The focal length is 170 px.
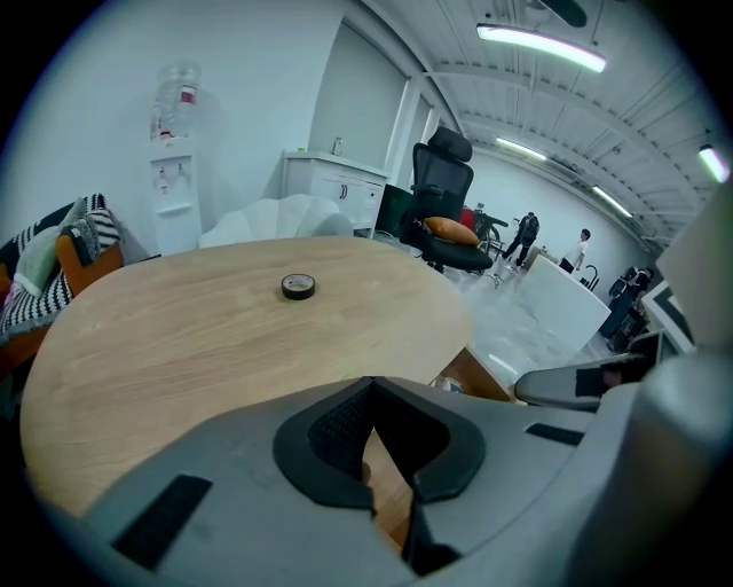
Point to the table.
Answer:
[173,344]

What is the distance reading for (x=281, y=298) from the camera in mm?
262

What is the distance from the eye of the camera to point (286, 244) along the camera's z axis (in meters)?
0.423

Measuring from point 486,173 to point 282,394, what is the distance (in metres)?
5.809

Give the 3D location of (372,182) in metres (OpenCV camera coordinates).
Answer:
(0.025, -1.120, 1.563)

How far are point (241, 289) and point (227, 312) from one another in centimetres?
5.7

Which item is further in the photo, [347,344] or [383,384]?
[347,344]

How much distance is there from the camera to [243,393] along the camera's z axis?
13.8cm

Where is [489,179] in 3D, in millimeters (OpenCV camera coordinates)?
(3228, -3113, 3624)

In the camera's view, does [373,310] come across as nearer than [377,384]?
No

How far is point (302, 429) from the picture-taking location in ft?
0.176

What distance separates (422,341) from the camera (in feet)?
0.854

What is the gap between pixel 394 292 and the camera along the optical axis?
13.93 inches

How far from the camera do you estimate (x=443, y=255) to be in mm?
798

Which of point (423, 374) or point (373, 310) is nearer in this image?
point (423, 374)

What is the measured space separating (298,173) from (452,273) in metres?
1.775

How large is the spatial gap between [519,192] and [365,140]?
4265mm

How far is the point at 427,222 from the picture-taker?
102.9 centimetres
